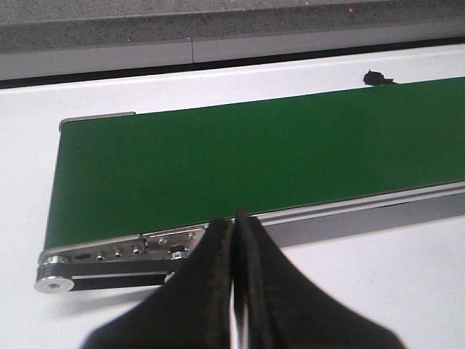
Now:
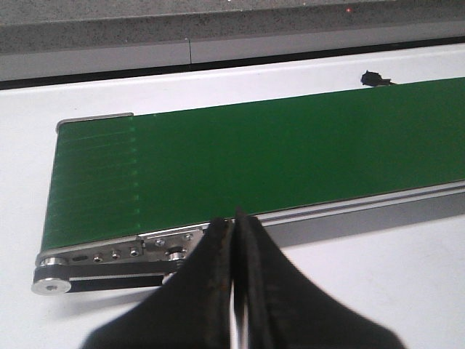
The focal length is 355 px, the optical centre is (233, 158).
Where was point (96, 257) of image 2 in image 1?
[98, 256]
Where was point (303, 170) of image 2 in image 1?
[305, 170]
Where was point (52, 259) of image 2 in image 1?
[55, 257]
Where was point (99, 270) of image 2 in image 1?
[102, 268]
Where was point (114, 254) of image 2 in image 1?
[116, 252]
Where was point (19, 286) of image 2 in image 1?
[21, 285]
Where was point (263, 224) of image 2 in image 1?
[263, 224]
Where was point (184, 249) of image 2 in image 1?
[186, 248]
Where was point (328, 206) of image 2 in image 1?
[330, 206]
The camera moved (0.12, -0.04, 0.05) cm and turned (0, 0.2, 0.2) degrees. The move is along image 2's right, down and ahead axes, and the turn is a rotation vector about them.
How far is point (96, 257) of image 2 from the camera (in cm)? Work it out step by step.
Same point in image 1: (98, 256)
Lens distortion: small
Corrected for the turn = (98, 256) rotated by (0, -0.2, -0.2) degrees = (97, 257)
Disparity in x = 97 - 96 = 1 px, too small to triangulate
Estimated depth ~ 29.0 cm
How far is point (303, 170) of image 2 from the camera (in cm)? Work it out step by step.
Same point in image 1: (305, 170)
Lens distortion: small
Corrected for the turn = (305, 170) rotated by (0, -0.2, -0.2) degrees = (304, 170)
Disparity in x = 304 - 303 = 1 px, too small to triangulate
Estimated depth ~ 34.6 cm
